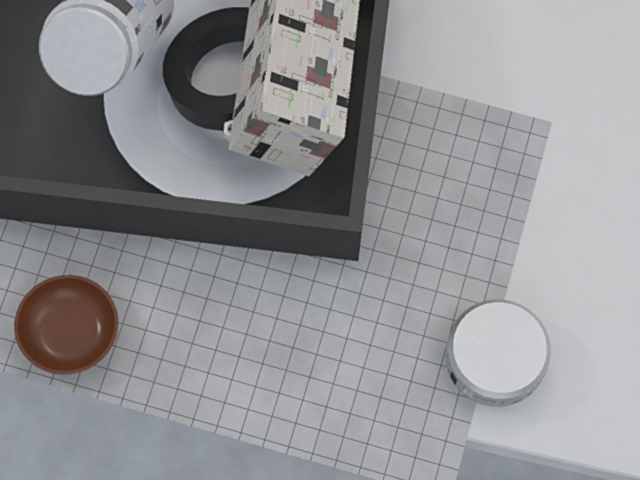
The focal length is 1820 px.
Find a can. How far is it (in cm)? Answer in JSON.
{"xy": [497, 352], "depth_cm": 148.9}
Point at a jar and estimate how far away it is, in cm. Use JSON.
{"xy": [100, 41], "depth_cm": 142.8}
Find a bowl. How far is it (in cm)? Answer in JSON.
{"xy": [66, 324], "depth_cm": 152.3}
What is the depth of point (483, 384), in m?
1.48
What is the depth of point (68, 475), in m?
2.28
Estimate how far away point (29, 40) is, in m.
1.61
